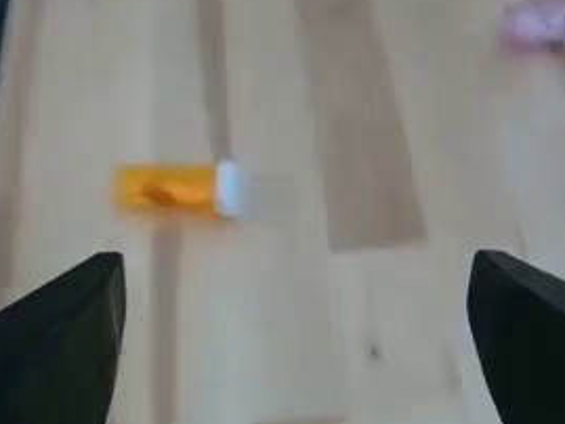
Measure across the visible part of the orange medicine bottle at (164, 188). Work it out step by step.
Actual size: about 6.6 cm
Opposite edges: (114, 188), (238, 188)
Apparent size = 238 - 114 = 124 px
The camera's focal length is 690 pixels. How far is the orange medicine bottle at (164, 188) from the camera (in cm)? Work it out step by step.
Distance = focal length * actual size / apparent size = 690 * 6.6 / 124 = 36.7 cm
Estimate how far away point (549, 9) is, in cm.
37.0
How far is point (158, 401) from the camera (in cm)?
30.3
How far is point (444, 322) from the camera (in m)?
0.301
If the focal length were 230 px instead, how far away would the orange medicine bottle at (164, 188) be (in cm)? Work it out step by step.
Distance = focal length * actual size / apparent size = 230 * 6.6 / 124 = 12.2 cm
